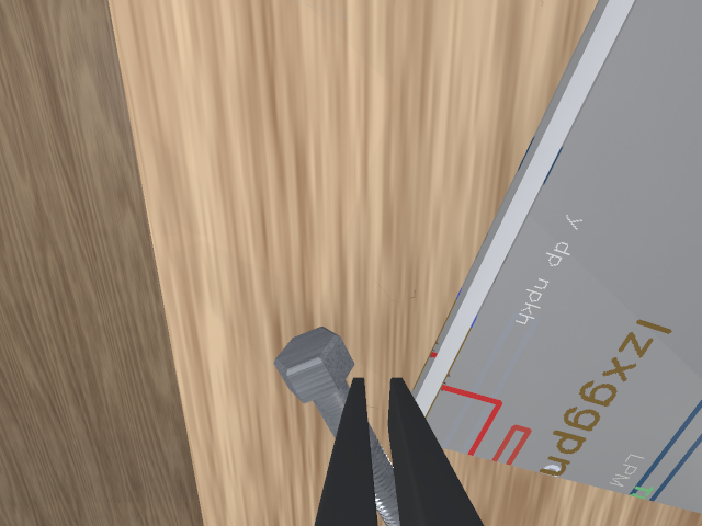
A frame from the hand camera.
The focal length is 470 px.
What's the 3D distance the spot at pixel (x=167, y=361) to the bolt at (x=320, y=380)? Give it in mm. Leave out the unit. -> 1210
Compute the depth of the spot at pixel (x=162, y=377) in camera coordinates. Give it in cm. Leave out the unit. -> 123.8
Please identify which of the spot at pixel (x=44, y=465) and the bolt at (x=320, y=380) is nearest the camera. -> bolt at (x=320, y=380)
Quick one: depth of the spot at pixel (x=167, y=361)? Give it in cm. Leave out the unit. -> 121.9
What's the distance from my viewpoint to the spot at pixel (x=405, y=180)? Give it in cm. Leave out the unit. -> 12.6
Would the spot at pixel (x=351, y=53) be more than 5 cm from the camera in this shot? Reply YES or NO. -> YES
